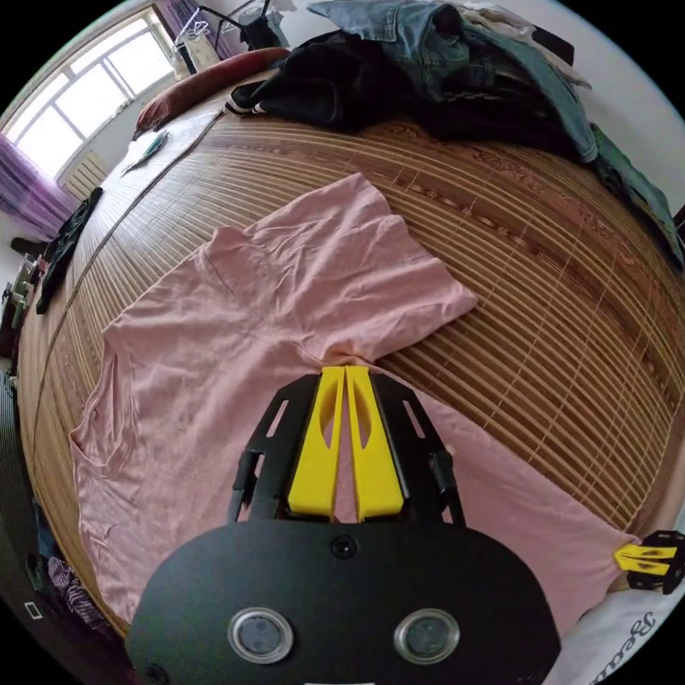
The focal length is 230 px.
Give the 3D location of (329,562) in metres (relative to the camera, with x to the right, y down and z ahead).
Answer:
(-0.003, 0.049, 0.038)

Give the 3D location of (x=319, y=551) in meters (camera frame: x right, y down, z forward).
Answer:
(-0.005, 0.048, 0.040)

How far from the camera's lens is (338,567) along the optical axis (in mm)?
37

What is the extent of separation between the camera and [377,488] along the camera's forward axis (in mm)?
63

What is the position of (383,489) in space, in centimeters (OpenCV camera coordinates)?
(1.3, 4.5, 6.3)

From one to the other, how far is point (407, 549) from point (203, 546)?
2.03 inches

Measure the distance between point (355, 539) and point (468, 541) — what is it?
0.030m

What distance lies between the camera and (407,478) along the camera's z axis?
0.212 feet

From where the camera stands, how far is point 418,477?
0.065 meters

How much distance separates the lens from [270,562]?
0.121 ft

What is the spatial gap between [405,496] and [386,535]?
0.018m

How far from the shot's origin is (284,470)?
6.7 cm

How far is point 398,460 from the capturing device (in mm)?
71

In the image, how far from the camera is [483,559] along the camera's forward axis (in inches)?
1.37

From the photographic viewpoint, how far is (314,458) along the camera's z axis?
2.88 inches
